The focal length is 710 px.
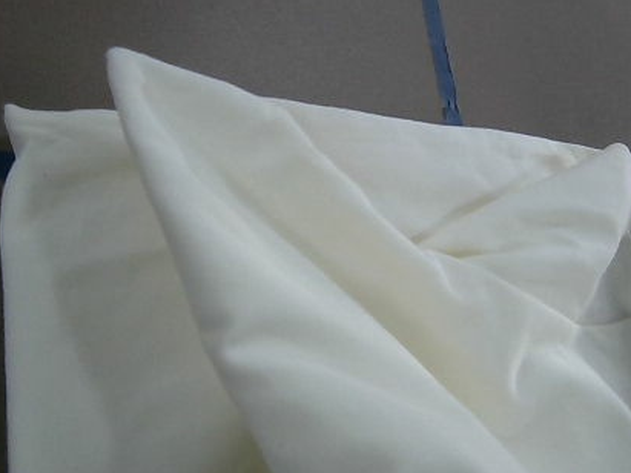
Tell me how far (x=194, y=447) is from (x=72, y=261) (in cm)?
6.4

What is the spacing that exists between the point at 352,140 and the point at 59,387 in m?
0.135

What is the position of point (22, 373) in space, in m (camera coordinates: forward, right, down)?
(0.197, -0.078, 0.037)

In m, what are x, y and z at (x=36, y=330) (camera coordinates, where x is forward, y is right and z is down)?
(0.203, -0.077, 0.026)

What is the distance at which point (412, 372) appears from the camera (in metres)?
0.187

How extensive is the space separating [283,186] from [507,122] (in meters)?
0.147

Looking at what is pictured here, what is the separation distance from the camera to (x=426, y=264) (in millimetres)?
250

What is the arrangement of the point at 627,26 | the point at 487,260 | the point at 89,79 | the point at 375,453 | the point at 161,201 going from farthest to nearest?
the point at 627,26 → the point at 487,260 → the point at 89,79 → the point at 161,201 → the point at 375,453

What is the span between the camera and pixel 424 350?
0.248 meters

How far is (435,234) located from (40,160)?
0.139m

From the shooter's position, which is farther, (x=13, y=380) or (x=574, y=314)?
(x=574, y=314)

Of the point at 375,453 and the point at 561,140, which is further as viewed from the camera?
the point at 561,140

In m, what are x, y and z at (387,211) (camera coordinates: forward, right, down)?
(0.265, 0.027, -0.009)

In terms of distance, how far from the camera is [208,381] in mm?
211

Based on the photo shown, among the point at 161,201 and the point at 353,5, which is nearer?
the point at 161,201

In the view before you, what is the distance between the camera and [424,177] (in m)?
0.282

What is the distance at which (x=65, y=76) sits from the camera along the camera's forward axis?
0.798ft

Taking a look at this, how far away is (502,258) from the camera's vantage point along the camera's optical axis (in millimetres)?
275

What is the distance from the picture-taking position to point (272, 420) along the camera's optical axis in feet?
0.566

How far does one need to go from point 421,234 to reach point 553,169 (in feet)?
0.298

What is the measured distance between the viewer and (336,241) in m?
0.239

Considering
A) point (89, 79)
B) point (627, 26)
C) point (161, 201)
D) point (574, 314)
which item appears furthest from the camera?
point (627, 26)
